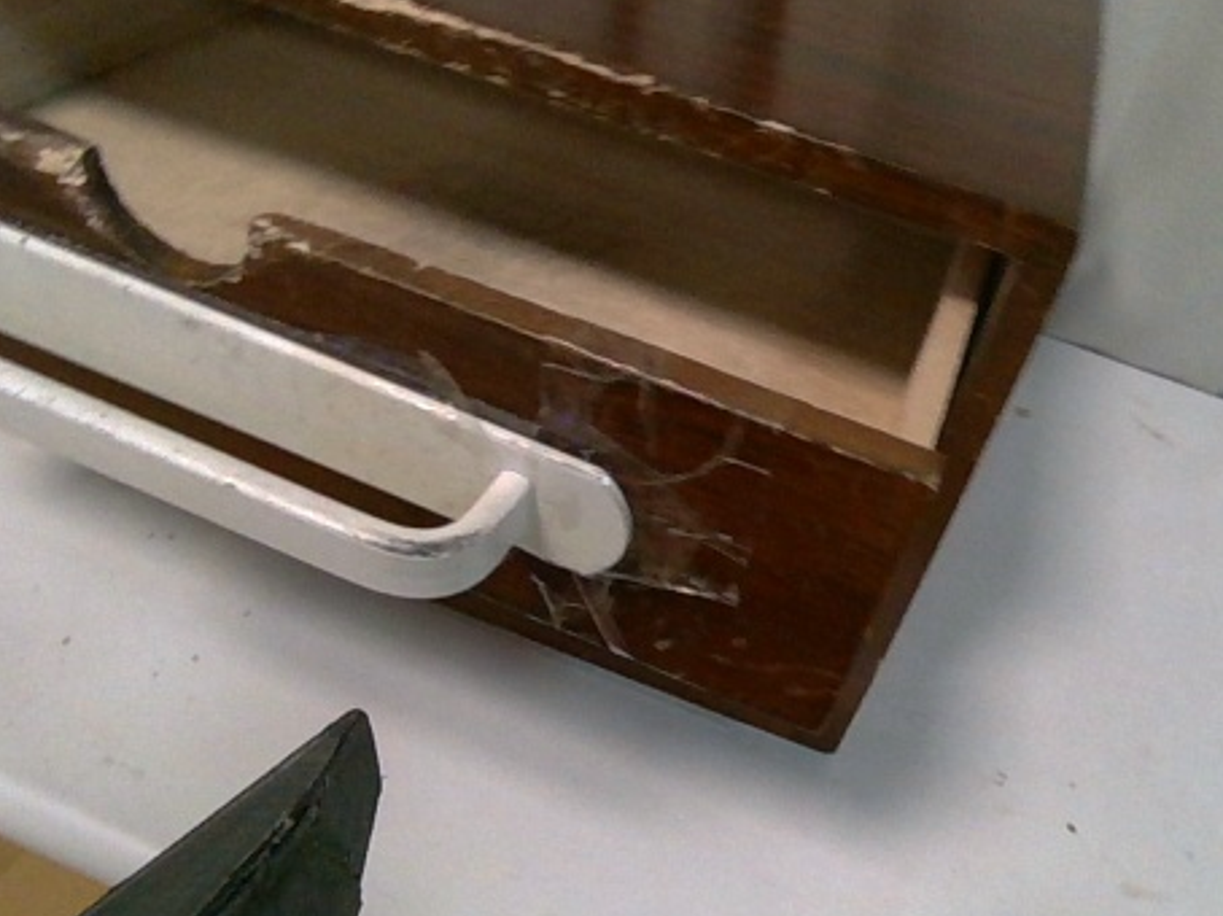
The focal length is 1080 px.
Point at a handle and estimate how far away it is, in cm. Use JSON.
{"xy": [515, 491], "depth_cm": 20.8}
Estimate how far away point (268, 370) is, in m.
0.217
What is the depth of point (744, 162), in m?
0.254
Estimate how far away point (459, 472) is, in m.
0.215
